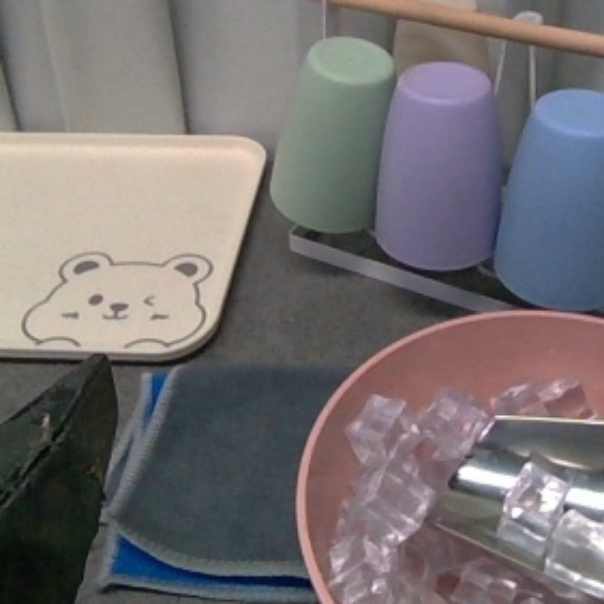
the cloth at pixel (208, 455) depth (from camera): 44 centimeters
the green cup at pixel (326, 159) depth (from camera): 52 centimeters
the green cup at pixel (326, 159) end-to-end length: 12 centimeters
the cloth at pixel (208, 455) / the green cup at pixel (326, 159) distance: 18 centimeters
